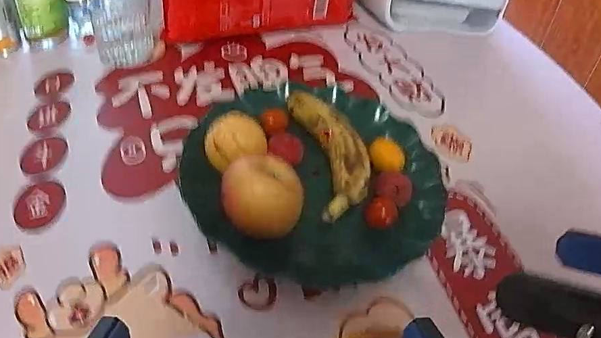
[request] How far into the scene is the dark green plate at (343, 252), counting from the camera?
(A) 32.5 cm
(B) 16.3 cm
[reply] (A) 32.5 cm
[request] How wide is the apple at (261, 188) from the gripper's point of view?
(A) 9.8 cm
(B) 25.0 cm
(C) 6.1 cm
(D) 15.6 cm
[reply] (C) 6.1 cm
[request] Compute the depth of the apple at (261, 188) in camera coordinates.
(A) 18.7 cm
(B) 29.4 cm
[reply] (B) 29.4 cm
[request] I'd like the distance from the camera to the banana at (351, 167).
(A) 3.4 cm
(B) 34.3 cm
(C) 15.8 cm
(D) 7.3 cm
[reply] (B) 34.3 cm
